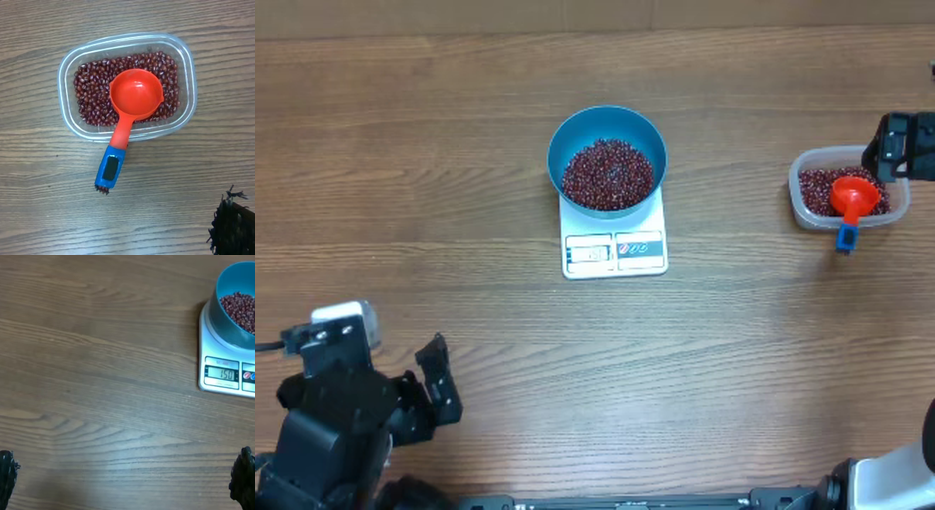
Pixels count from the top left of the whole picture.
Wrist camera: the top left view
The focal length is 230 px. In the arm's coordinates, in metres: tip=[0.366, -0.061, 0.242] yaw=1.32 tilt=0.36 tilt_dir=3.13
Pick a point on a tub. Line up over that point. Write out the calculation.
Tub: pixel (64, 84)
Going straight down, the gripper lands at: (119, 145)
Error right in the picture: about -0.067 m
Error up in the picture: about 0.071 m
Picture right, in the arm's axes = (cos(yaw), sin(yaw)) = (cos(1.32), sin(1.32)) = (0.248, 0.969)
Picture up, in the arm's axes = (-sin(yaw), cos(yaw)) = (-0.969, 0.248)
Move = error right * picture right + error up * picture up = -0.067 * (0.248, 0.969) + 0.071 * (-0.969, 0.248) = (-0.085, -0.047) m
Target = tip + move = (0.366, -0.061) + (-0.085, -0.047) = (0.281, -0.108) m
Length of the move = sqrt((-0.085)^2 + (-0.047)^2) = 0.097 m
Already lined up (within 0.02 m)? 0.097 >= 0.02, so no
